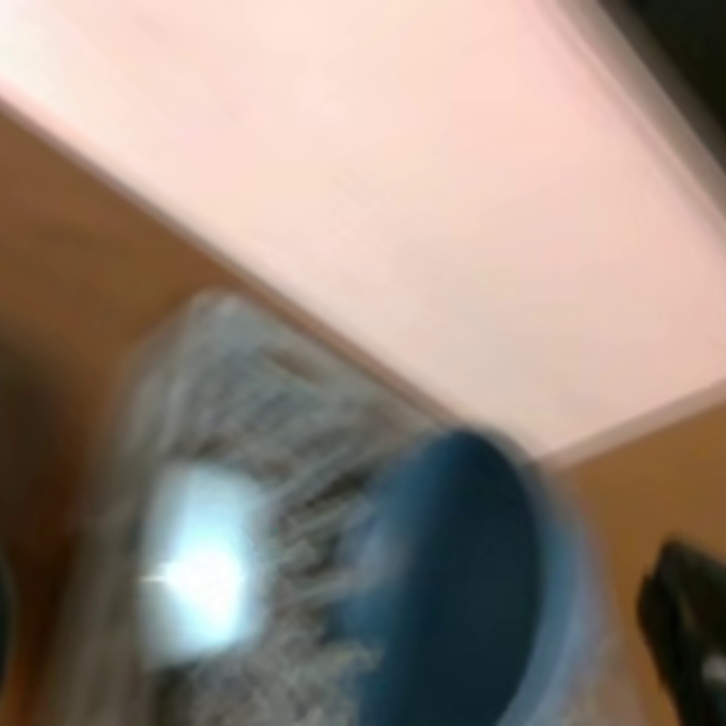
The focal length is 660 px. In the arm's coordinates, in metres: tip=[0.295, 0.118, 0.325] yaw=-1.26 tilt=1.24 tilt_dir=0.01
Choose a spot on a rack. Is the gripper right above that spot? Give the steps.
Rack: pixel (243, 503)
Where the gripper would land: left of the picture
Error right in the picture ≈ 0.129 m
Error up in the picture ≈ 0.149 m
Picture right, in the arm's axes = (cos(yaw), sin(yaw)) = (cos(-1.26), sin(-1.26)) = (0.306, -0.952)
Picture up, in the arm's axes = (-sin(yaw), cos(yaw)) = (0.952, 0.306)
Move = error right * picture right + error up * picture up = 0.129 * (0.306, -0.952) + 0.149 * (0.952, 0.306) = (0.181, -0.077) m
Target = tip + move = (0.295, 0.118) + (0.181, -0.077) = (0.476, 0.041) m
Length of the move = sqrt(0.181^2 + (-0.077)^2) = 0.197 m
Lined up (within 0.02 m)? 0.197 >= 0.02, so no
